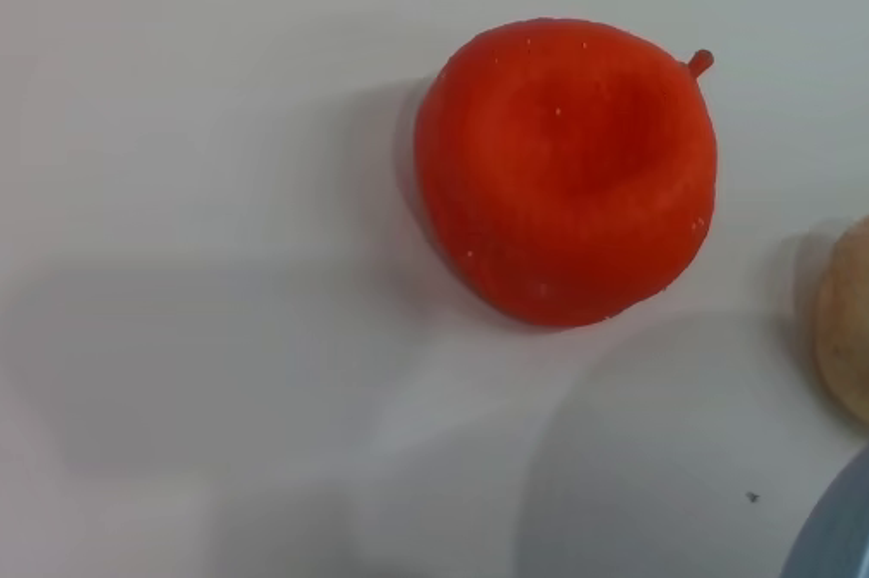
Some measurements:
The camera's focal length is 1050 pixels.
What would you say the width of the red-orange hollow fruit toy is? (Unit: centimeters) 7.6 centimeters.
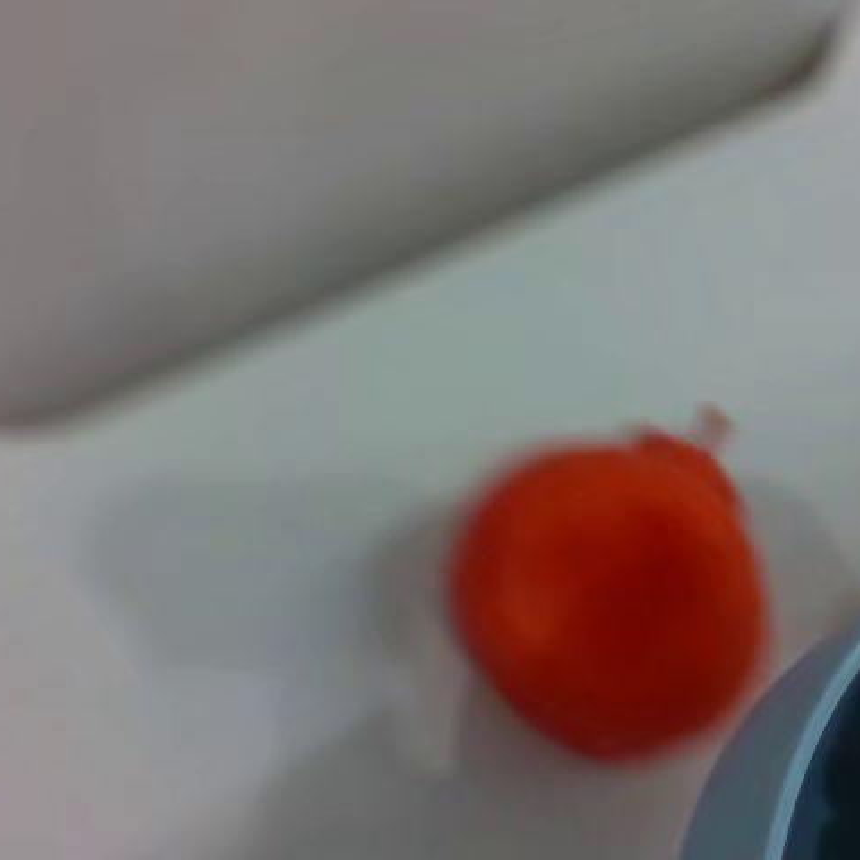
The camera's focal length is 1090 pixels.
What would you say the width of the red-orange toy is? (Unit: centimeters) 7.6 centimeters.
